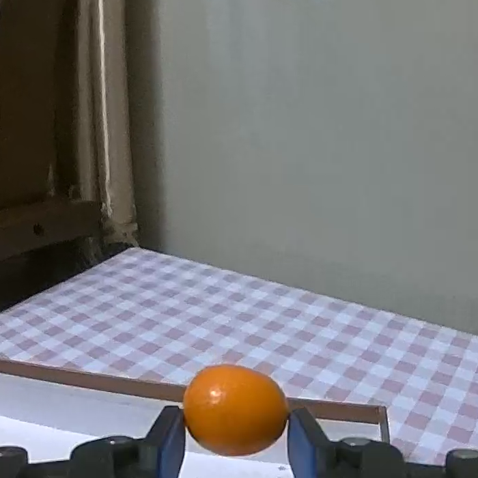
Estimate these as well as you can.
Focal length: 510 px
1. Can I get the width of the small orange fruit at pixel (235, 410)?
2.8 centimetres
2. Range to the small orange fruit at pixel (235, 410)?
13.1 centimetres
